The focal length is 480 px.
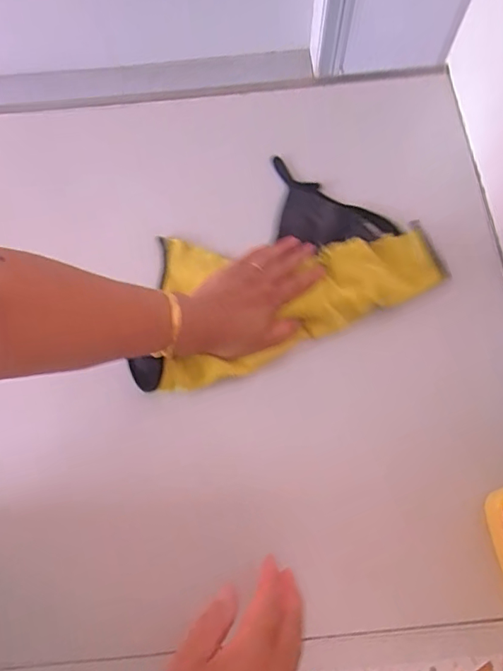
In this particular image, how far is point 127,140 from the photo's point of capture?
66.2 centimetres

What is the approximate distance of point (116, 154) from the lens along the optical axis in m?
0.679

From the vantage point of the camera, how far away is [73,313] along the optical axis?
0.350 m

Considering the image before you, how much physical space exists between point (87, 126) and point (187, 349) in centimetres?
35.7

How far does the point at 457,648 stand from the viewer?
16.03 inches

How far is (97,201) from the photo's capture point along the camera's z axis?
75.0 cm

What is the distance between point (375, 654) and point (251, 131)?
0.622 metres

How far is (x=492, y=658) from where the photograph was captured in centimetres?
40.1

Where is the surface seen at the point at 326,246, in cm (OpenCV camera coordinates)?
(7.8, -9.3, 50.7)

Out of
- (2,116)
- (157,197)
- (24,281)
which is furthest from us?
(157,197)

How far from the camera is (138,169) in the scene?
28.14 inches

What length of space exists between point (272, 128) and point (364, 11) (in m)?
0.784

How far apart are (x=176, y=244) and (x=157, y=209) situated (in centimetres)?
29.5

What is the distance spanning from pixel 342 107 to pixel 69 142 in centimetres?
35.9

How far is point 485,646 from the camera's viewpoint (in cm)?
40.7

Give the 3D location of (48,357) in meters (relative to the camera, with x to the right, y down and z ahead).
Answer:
(-0.149, 0.016, 0.356)

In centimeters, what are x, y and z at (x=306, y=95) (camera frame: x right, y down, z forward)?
(7.1, -31.0, 62.6)

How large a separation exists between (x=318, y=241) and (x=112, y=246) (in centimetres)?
44.3

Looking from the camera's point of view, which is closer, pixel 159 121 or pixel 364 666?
pixel 364 666

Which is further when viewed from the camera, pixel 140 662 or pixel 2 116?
pixel 2 116

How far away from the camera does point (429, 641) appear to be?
412 mm

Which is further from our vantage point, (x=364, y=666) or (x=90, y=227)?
(x=90, y=227)

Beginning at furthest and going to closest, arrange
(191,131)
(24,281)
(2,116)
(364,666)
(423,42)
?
(423,42), (191,131), (2,116), (364,666), (24,281)
